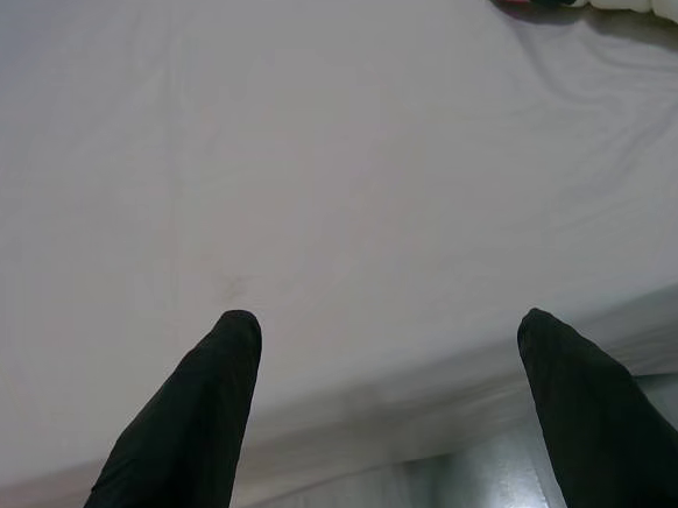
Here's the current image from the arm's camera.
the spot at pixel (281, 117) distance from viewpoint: 49 centimetres.
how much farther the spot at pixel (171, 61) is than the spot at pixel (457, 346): 26 centimetres.
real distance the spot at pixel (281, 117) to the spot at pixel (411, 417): 32 centimetres.
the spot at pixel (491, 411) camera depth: 41 centimetres.
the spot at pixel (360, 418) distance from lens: 37 centimetres.
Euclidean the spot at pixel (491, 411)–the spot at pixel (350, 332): 15 centimetres.
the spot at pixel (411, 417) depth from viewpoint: 38 centimetres.
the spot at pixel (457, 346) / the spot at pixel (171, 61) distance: 50 centimetres.
